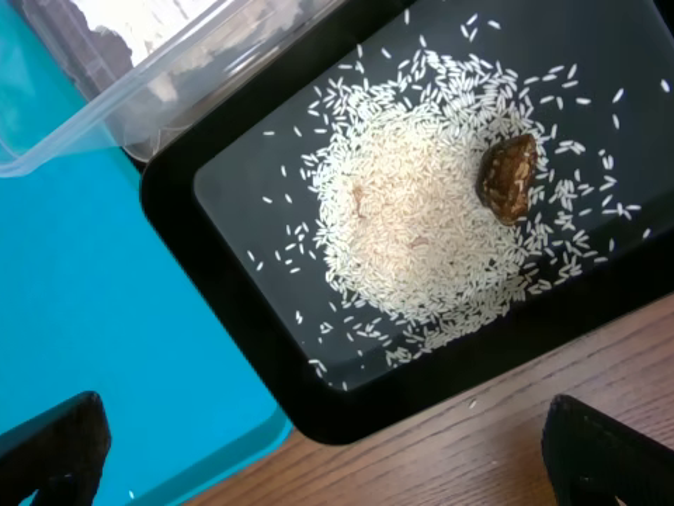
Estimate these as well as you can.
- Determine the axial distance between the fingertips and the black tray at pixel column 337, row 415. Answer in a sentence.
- In the gripper's forward direction, the gap from the tips to the black tray at pixel column 337, row 415 measures 5.4 in.
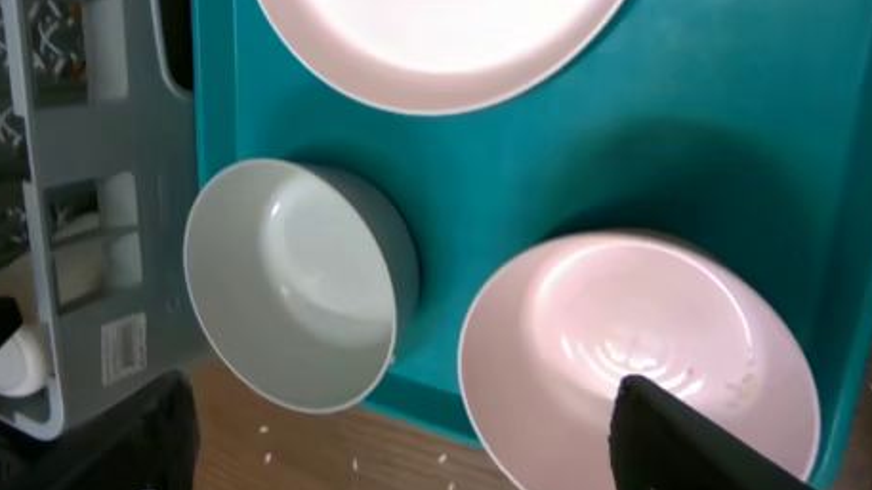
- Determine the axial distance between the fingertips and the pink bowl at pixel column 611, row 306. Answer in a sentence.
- In the gripper's forward direction, the gap from the tips to the pink bowl at pixel column 611, row 306 measures 5.5 in.
